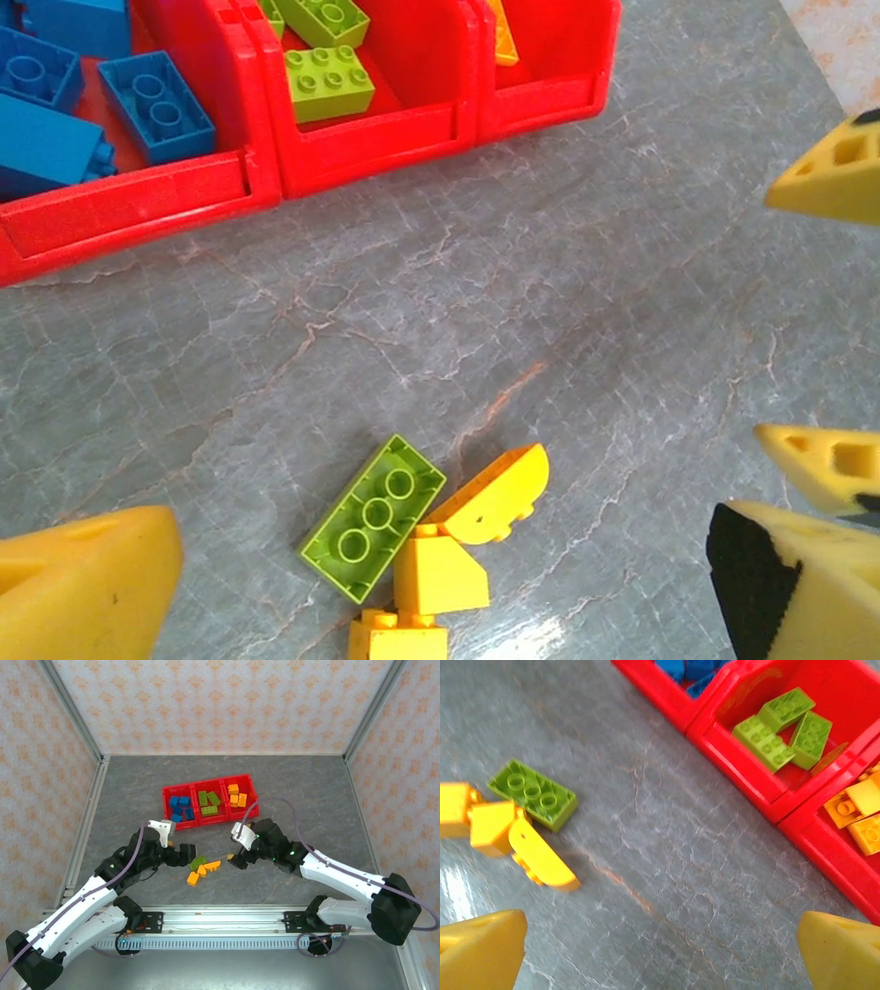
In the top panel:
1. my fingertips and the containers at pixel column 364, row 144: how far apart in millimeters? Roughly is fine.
around 216 mm
